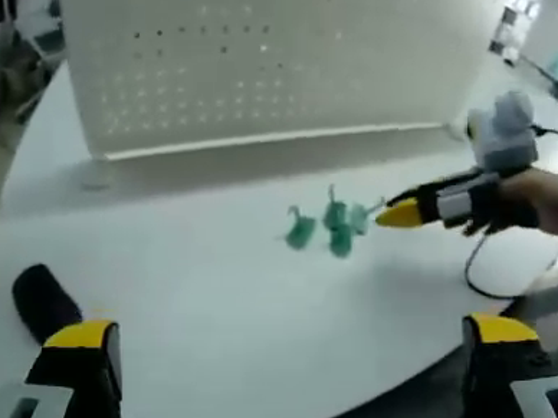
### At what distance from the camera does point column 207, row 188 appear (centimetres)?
roughly 38.6 centimetres

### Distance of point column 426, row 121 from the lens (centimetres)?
roughly 56.5 centimetres

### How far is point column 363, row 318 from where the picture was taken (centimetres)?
roughly 30.1 centimetres

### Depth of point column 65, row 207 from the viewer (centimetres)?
roughly 32.8 centimetres

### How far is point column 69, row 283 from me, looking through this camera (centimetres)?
roughly 27.0 centimetres

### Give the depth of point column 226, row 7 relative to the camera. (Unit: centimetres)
roughly 28.5 centimetres

